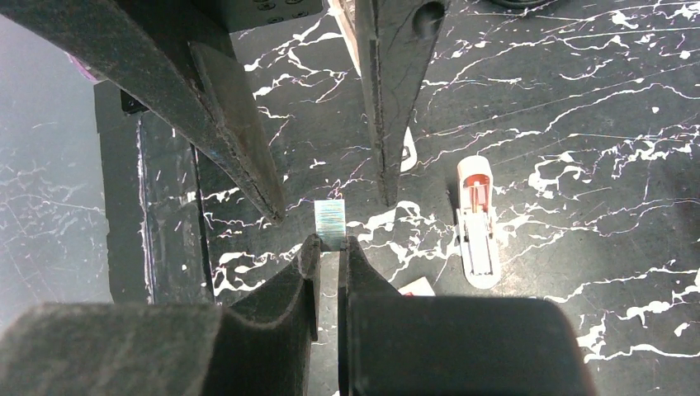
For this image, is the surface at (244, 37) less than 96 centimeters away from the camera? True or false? True
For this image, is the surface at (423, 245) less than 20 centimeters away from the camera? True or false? False
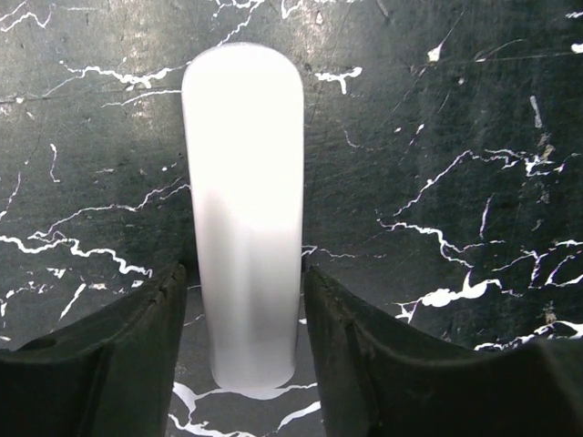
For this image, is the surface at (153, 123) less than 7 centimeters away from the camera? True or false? False
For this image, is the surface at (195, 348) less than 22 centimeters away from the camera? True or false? True
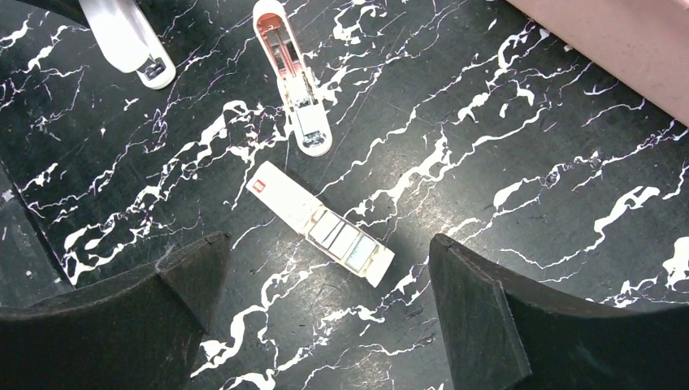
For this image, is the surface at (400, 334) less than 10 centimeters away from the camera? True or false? False
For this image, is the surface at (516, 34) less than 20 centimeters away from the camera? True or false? False
